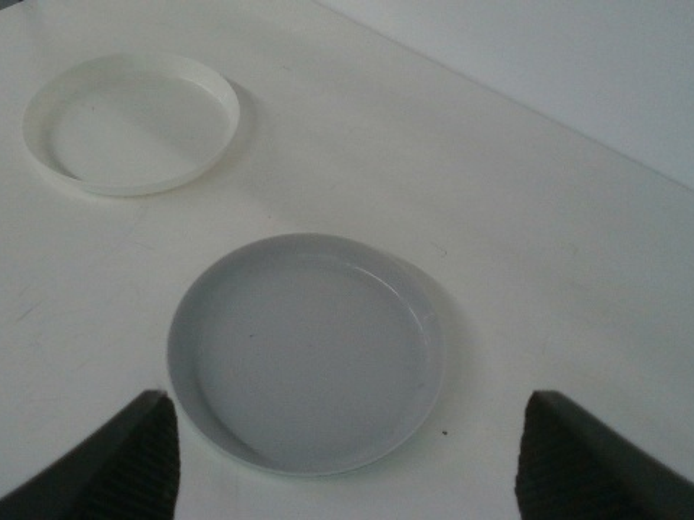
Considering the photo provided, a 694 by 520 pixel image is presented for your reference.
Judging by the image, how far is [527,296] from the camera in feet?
1.611

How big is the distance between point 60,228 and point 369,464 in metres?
0.299

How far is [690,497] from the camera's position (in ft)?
0.274

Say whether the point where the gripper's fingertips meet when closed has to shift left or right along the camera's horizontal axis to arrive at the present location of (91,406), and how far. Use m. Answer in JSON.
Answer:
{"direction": "left", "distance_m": 0.163}

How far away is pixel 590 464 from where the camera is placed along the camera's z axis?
0.309ft

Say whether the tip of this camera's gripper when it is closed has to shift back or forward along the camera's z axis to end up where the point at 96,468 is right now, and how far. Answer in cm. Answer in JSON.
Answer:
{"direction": "back", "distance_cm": 3.5}

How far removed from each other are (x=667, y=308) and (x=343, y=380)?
0.248 meters

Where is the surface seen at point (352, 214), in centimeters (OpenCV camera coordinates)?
(0.4, -3.7, 52.9)

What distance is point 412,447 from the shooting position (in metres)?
0.409

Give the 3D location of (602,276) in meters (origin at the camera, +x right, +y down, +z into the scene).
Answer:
(0.193, 0.013, 0.509)

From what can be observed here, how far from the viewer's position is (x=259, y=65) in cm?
65.0

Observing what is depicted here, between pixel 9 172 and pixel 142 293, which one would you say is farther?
pixel 9 172

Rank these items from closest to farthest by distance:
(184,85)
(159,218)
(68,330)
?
(68,330) < (159,218) < (184,85)

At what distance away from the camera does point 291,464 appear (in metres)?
0.391

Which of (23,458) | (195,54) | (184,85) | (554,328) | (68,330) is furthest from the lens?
(195,54)

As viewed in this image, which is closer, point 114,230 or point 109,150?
point 114,230

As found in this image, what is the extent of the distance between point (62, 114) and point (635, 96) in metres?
0.509

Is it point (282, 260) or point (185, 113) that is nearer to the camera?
point (282, 260)

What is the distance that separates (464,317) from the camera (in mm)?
475

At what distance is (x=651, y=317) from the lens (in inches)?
19.23

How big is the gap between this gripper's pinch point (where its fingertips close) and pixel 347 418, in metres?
0.303

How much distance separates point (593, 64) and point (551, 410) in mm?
558

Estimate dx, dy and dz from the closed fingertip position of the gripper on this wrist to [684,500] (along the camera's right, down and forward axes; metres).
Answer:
(0.041, -0.003, -0.036)

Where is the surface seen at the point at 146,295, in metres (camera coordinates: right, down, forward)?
(-0.145, 0.026, 0.466)

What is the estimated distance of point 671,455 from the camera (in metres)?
0.420

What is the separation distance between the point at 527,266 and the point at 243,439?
252 millimetres

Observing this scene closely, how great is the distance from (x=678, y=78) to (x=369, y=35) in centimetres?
29.8
